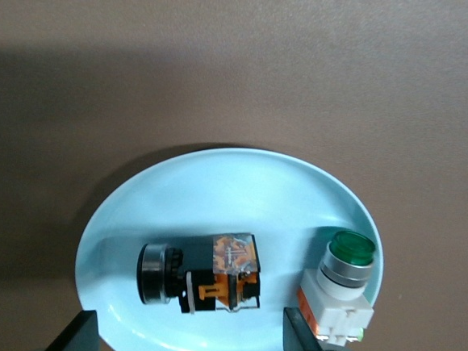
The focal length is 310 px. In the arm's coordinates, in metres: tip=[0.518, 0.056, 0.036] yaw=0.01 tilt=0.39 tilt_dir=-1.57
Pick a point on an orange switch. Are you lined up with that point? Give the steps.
Orange switch: pixel (201, 272)
Going straight down, the gripper lands at: (193, 309)
Gap right in the picture ≈ 0.004 m
Gap up in the picture ≈ 0.021 m
Picture right, in the arm's axes = (cos(yaw), sin(yaw)) = (cos(0.01), sin(0.01)) = (1.000, 0.010)
Picture up, in the arm's axes = (-sin(yaw), cos(yaw)) = (-0.010, 1.000)
Move = gap right × picture right + gap up × picture up = 0.004 × (1.000, 0.010) + 0.021 × (-0.010, 1.000) = (0.004, 0.021) m
Goal = tip + move = (0.518, 0.056) + (0.004, 0.021) = (0.522, 0.077) m
Length of the move = √(0.004² + 0.021²) = 0.021 m
Lined up (within 0.02 m)? 0.021 ≥ 0.02, so no
